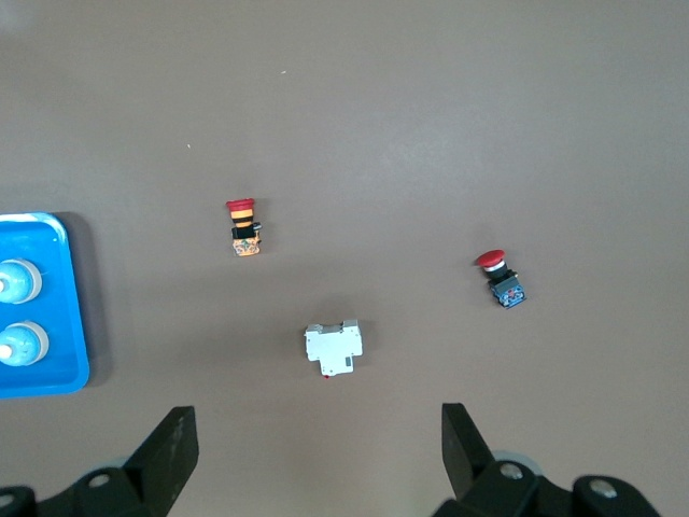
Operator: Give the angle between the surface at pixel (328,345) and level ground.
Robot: 1°
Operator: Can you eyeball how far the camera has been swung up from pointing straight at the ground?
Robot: 8°
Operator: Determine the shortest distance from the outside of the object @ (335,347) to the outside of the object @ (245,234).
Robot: 12.5 cm
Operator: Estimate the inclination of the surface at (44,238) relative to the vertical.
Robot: 89°
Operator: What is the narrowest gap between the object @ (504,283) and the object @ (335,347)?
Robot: 18.7 cm
